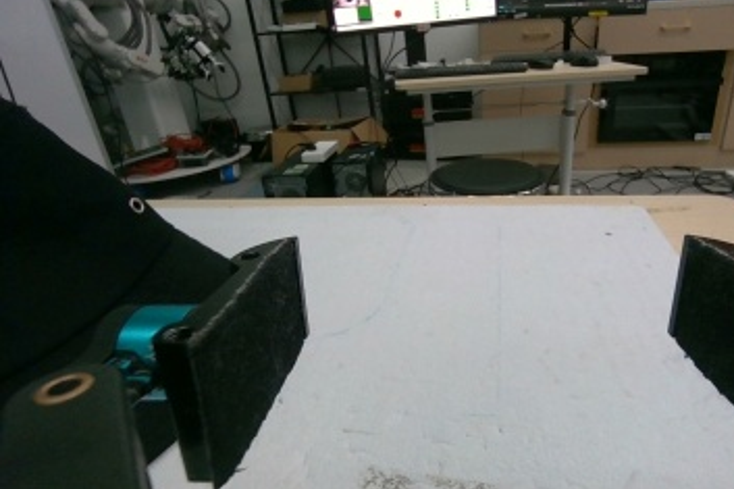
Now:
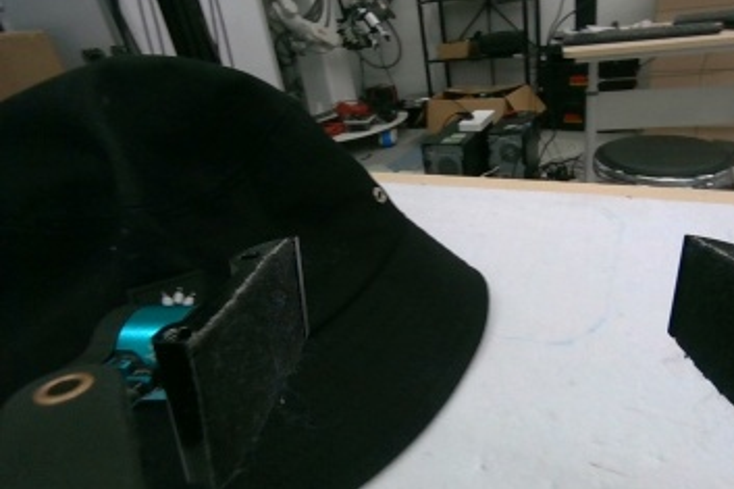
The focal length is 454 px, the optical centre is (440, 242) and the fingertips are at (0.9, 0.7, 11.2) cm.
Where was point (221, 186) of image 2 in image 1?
out of view
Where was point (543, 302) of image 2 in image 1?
[328, 300]
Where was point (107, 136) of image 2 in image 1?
out of view
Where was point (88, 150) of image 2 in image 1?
out of view
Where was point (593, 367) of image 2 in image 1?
[363, 350]
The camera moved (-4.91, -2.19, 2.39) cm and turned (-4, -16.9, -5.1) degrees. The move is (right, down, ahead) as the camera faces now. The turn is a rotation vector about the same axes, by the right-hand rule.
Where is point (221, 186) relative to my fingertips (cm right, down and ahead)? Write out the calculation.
Same point in image 1: out of view, so can't triangulate
Estimated depth ≈ 21.7 cm
Right of the camera = (x - centre x) · depth / focal length = (221 - 440) · 21.7 / 454 = -10.5 cm
Down from the camera = (y - centre y) · depth / focal length = (186 - 242) · 21.7 / 454 = -2.7 cm
Offset = (right, down, depth) - fingertips = (-10.5, -2.7, 21.7) - (0.9, 0.7, 11.2) = (-11.4, -3.4, 10.5) cm
Is that point where the fingertips would close? no
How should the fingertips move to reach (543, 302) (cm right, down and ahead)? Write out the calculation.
Same point in image 1: (328, 300)
Lens distortion: small
Corrected for the turn = (328, 300) rotated by (4, 16.9, 5.1) degrees = (461, 263)
Disparity in x = 461 - 543 = -82 px
Pixels from centre = 461 - 440 = 21 px
Depth = (focal length · move right - pixels from centre · move ahead) / disparity = (454 · (-4.91) - 21 · 2.39) / (-82) = (-2229.14 - 50.19) / (-82) = -2279.33 / (-82) = 27.8 cm
Right of the camera = (x - centre x) · depth / focal length = (543 - 440) · 27.8 / 454 = 6.3 cm
Down from the camera = (y - centre y) · depth / focal length = (302 - 242) · 27.8 / 454 = 3.7 cm
Offset = (right, down, depth) - fingertips = (6.3, 3.7, 27.8) - (0.9, 0.7, 11.2) = (5.4, 3.0, 16.6) cm
Is that point where the fingertips would close? no
